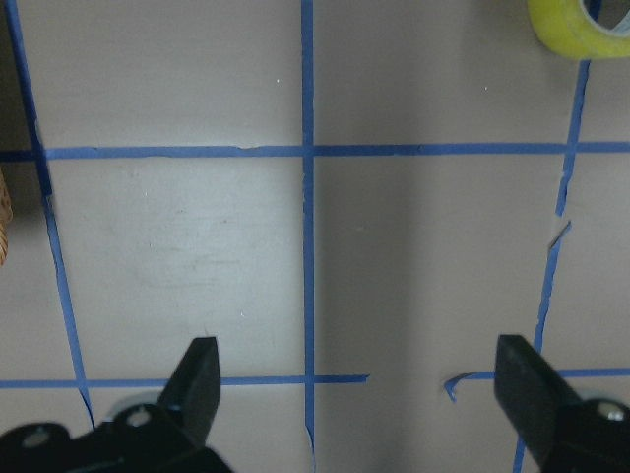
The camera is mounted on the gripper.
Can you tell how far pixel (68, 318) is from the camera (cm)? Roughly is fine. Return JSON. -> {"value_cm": 45}
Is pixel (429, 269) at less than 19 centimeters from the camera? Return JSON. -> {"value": false}
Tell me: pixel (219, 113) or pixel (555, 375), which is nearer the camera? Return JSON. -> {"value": "pixel (555, 375)"}
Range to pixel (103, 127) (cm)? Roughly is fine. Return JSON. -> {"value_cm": 40}
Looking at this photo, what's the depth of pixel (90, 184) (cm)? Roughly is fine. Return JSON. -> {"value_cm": 41}
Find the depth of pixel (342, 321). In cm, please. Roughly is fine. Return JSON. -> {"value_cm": 46}
